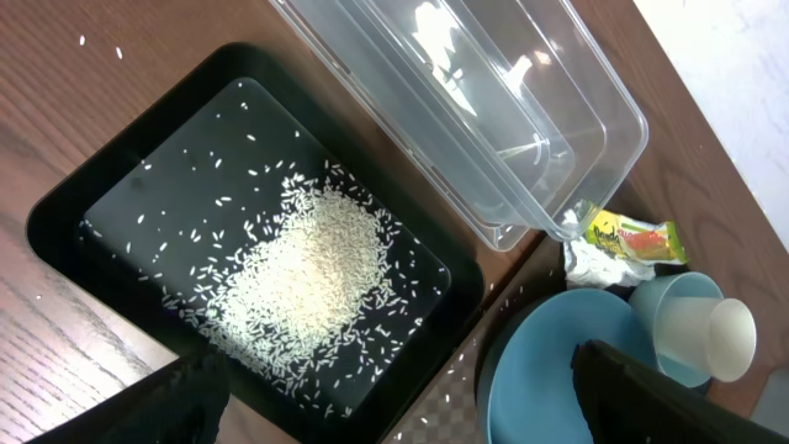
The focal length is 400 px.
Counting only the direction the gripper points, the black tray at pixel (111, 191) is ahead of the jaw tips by 7.1 in.
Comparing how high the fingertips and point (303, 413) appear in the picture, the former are higher.
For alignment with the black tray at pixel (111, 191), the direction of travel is left.
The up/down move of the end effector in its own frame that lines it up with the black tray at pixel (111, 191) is 1.1 in down.
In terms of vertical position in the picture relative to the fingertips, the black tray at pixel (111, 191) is further up.
